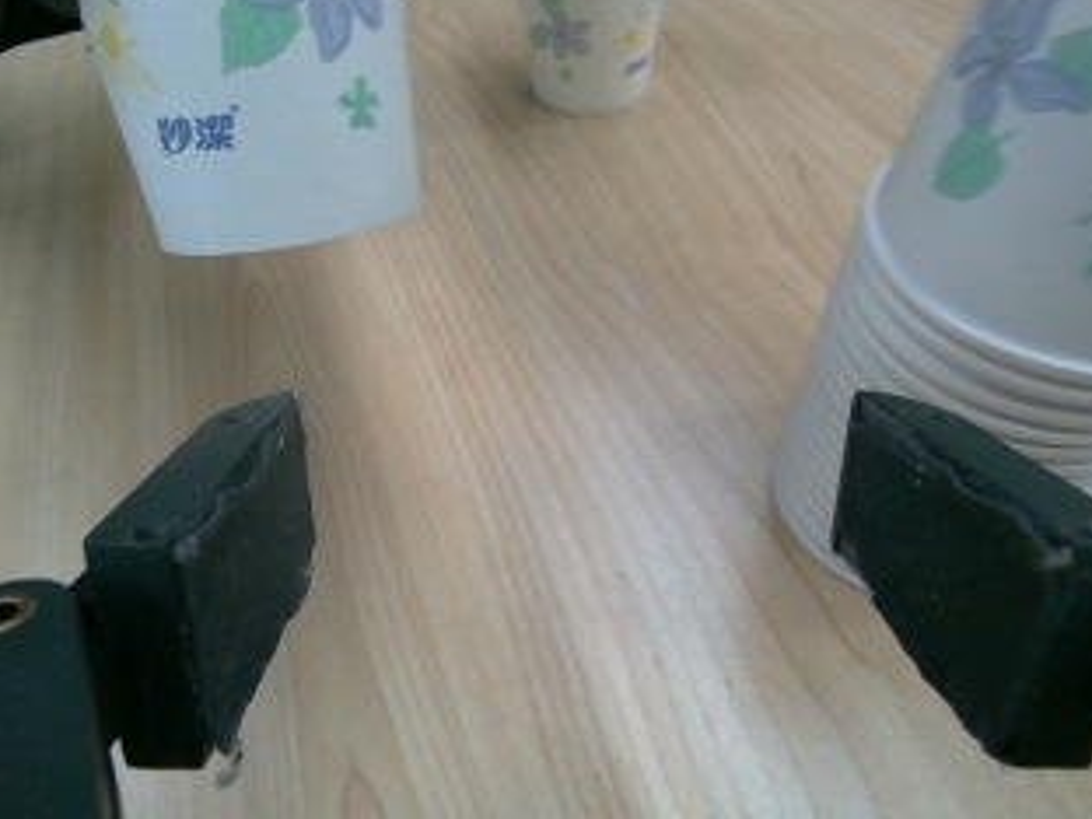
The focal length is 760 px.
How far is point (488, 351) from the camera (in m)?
0.26
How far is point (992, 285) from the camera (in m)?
0.12
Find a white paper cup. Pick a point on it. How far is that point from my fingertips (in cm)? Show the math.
Where the fingertips would meet: at (571, 456), depth: about 11.2 cm
White paper cup: at (589, 15), depth: about 30.1 cm
Ahead = object depth - fingertip depth = 30.1 - 11.2 = 18.9 cm
Right of the fingertips: about 2.3 cm
Down from the fingertips: about -16.2 cm
Straight-line distance = sqrt(ahead^2 + right^2 + down^2) = sqrt(18.9^2 + 2.3^2 + (-16.2)^2) = 25.0 cm
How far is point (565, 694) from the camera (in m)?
0.19
